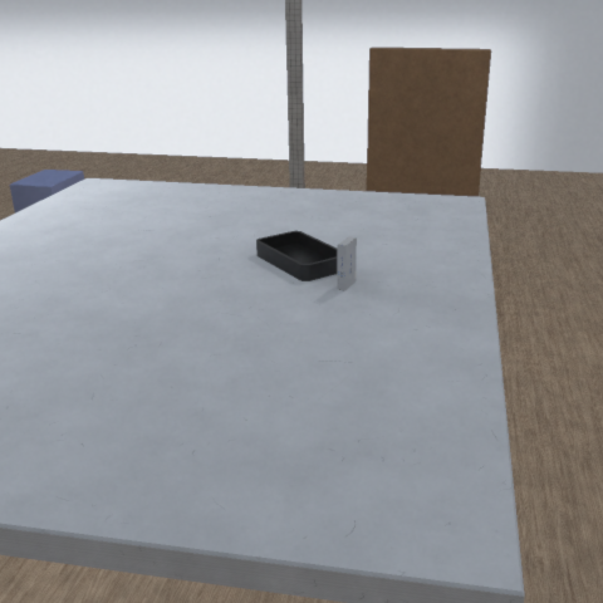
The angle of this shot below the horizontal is 24 deg.
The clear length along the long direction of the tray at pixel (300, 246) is 5 inches.
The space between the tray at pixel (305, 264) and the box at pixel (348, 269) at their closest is 1 inch.
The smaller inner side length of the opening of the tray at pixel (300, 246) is 3 inches.
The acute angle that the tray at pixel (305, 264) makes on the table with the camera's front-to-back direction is 33 deg.
